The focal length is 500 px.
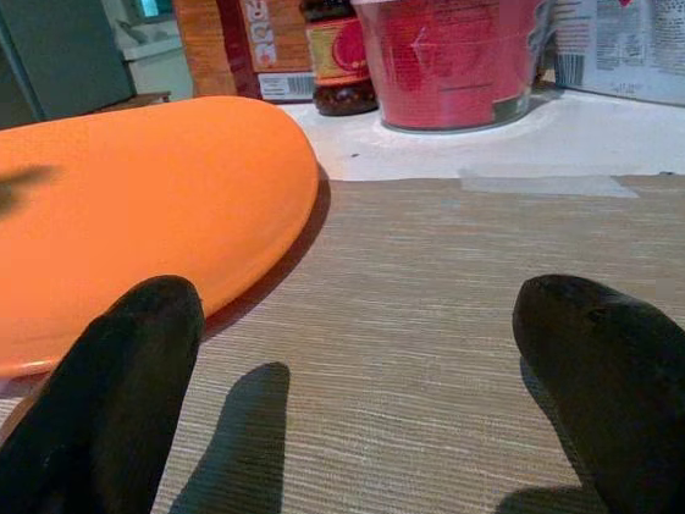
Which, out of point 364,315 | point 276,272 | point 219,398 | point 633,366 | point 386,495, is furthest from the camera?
point 276,272

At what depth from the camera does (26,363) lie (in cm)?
12.7

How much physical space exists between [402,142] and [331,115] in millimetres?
113

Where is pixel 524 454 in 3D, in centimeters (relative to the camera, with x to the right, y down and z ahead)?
(3.6, 3.9, 9.9)

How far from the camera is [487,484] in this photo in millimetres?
94

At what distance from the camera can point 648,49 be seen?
0.30 m

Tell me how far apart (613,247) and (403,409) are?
9.9 centimetres

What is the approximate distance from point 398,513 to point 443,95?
10.43 inches

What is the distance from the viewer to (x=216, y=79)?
1.645 feet

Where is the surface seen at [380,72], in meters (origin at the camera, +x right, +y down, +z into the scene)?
(0.025, -0.123, 0.326)

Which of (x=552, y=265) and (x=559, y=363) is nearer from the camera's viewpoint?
(x=559, y=363)

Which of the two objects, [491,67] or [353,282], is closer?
[353,282]

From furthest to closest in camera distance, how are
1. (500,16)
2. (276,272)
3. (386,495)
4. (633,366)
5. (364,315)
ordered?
(500,16) → (276,272) → (364,315) → (386,495) → (633,366)

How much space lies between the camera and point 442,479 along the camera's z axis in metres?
0.10

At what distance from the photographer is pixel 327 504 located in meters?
0.10

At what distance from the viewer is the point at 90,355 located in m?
0.07

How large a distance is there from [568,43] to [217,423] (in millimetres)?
363

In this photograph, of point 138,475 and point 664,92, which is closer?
point 138,475

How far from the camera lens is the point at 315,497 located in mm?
97

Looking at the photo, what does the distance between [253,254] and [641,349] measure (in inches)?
5.14

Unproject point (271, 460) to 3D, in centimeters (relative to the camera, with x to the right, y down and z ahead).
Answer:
(-1.5, 4.4, 10.6)

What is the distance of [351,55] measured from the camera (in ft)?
1.24

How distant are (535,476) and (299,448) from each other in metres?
0.05
